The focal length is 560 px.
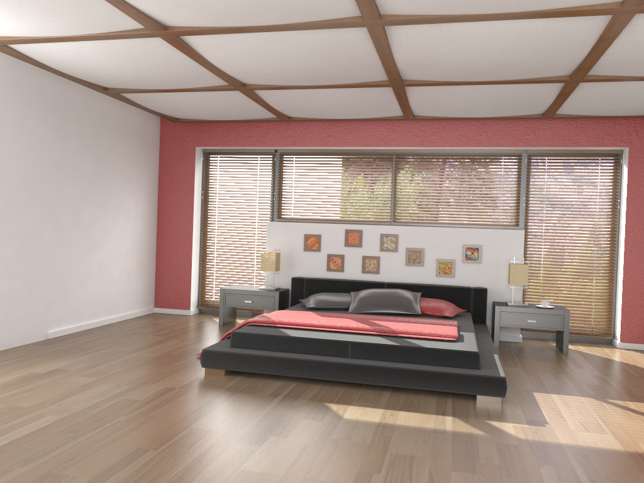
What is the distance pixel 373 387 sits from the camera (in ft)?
13.1

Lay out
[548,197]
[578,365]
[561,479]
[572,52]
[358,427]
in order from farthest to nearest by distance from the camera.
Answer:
[548,197] > [578,365] > [572,52] > [358,427] > [561,479]

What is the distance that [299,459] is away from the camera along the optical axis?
268cm

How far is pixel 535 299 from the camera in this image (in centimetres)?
625

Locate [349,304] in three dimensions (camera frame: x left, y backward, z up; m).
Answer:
(-0.28, -5.68, -0.64)

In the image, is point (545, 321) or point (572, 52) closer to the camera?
point (572, 52)

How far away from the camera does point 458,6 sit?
3.04 meters

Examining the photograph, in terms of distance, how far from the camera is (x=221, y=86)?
5.04 metres

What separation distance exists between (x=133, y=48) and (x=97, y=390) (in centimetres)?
239

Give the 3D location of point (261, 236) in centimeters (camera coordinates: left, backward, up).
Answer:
(75, -694, 6)

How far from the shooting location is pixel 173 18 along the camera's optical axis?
3419mm

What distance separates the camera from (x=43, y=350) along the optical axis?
4755 millimetres

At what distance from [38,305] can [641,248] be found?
19.6 feet

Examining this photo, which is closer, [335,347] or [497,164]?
[335,347]

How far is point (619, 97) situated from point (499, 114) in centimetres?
113

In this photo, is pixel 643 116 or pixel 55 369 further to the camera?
pixel 643 116

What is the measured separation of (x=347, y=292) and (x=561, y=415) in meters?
3.01

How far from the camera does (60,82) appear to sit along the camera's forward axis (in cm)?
526

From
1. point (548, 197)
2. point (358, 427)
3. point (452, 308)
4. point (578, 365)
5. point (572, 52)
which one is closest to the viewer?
point (358, 427)

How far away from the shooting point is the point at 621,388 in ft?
13.8

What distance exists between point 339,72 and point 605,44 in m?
1.84

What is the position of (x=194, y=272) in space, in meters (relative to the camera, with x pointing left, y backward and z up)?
(1.61, -7.05, -0.39)

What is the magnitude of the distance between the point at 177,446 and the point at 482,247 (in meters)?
4.20
